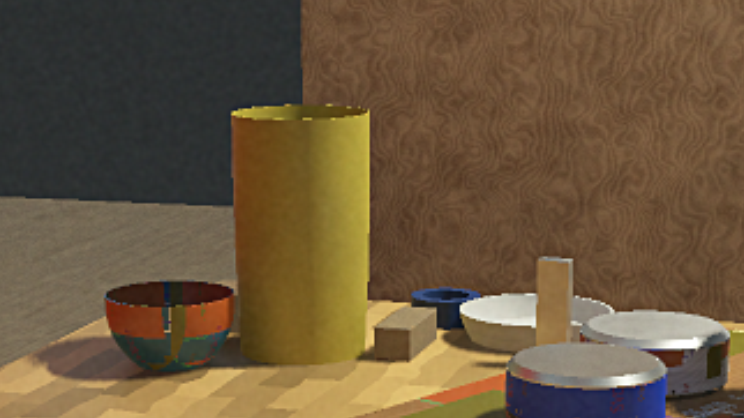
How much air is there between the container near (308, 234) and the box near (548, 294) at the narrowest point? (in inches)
4.2
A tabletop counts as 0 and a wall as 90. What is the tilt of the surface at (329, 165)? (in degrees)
90
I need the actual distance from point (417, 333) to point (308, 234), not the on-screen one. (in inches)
3.9
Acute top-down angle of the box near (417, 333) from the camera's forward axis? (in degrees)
17
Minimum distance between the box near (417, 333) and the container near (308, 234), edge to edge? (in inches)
0.4
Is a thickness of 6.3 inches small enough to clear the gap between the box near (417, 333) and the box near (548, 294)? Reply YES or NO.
NO
